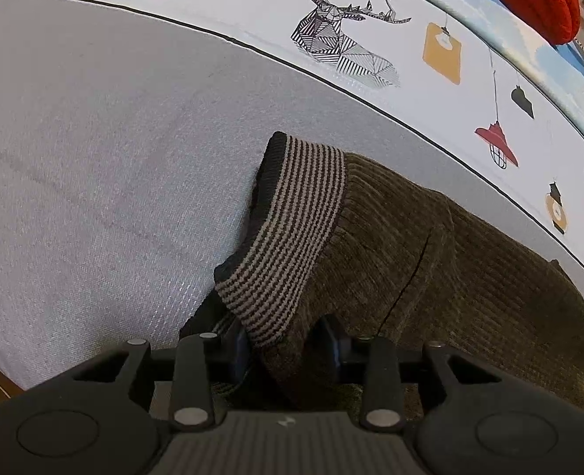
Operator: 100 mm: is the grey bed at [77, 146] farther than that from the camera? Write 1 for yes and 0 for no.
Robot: 1
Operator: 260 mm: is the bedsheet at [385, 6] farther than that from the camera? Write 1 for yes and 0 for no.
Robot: 1
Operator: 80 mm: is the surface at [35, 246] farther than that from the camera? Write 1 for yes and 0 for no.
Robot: 1
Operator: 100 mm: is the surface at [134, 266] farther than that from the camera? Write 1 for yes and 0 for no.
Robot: 1
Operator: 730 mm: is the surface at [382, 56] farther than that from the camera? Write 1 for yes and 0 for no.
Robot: 0
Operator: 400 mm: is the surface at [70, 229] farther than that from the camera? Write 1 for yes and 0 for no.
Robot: 0
